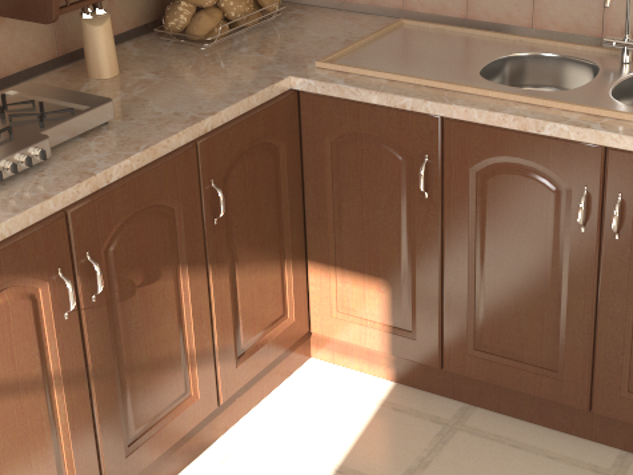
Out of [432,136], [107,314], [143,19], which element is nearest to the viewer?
[107,314]

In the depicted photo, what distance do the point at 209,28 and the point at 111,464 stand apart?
117 cm

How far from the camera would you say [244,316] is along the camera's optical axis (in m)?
2.98

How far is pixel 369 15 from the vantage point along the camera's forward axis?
11.2ft

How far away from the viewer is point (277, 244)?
3037 mm

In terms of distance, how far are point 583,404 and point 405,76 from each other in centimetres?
91

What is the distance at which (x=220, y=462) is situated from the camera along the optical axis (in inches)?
116

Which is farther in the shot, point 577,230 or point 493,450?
point 493,450

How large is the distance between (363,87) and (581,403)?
3.06ft

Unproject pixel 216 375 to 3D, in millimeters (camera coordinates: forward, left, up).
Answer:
(2933, 239, -332)

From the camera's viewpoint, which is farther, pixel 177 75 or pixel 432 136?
pixel 177 75

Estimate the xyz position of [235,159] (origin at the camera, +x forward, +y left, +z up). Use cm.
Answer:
(280, 19, 18)

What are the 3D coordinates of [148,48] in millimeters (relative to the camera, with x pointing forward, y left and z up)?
(3180, 446, 504)

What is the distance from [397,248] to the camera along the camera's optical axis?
117 inches

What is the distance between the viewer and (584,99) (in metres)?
2.70

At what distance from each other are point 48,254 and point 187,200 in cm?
42

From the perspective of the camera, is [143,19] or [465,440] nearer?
[465,440]

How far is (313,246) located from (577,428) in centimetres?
82

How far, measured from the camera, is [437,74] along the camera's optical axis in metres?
2.90

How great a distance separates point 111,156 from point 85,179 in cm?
12

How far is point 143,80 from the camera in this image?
2.94 m

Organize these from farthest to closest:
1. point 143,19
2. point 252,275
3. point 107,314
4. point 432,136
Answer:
point 143,19
point 252,275
point 432,136
point 107,314

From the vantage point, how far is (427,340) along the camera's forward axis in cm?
304
